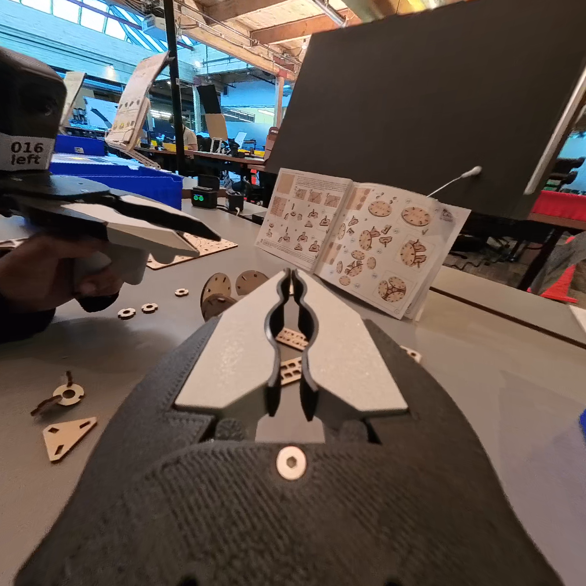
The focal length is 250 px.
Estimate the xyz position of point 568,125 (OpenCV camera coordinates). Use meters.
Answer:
(0.341, -0.207, 0.304)

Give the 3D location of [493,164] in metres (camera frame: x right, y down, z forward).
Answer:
(0.277, -0.179, 0.341)

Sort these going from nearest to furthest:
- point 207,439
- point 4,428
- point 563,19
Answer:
point 207,439, point 4,428, point 563,19

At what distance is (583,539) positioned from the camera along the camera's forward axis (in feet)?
0.498

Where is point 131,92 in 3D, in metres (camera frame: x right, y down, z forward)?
(-0.761, -0.945, 1.158)

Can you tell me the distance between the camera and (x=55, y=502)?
0.138 metres

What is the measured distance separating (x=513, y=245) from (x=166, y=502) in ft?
15.116

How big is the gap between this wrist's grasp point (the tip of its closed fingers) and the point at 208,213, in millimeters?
683

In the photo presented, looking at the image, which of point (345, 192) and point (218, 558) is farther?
point (345, 192)

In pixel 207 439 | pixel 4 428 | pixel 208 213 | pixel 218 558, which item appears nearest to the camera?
pixel 218 558

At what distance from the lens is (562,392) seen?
0.262m

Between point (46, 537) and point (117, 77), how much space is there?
7.427 metres

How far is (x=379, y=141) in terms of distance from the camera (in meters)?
0.421

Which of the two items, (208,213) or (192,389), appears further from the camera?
(208,213)

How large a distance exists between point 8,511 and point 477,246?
251.0 centimetres

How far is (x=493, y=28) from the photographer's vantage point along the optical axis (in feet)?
1.127

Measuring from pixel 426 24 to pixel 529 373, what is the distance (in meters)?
0.532

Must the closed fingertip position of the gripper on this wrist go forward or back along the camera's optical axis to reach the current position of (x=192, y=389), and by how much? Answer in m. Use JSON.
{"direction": "back", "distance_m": 0.084}

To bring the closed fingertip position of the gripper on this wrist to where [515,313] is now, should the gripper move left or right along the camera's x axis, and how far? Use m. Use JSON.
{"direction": "right", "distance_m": 0.369}

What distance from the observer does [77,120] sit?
4.601 meters

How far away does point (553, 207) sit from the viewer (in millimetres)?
1198

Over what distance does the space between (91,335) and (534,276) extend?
213.7 cm

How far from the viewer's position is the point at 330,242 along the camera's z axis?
435 mm

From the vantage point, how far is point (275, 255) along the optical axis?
50.6 centimetres

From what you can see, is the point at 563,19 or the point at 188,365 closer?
the point at 188,365

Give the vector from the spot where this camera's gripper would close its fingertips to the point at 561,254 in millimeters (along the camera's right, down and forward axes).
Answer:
(1689, -228, 1394)

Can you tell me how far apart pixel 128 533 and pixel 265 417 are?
167 mm
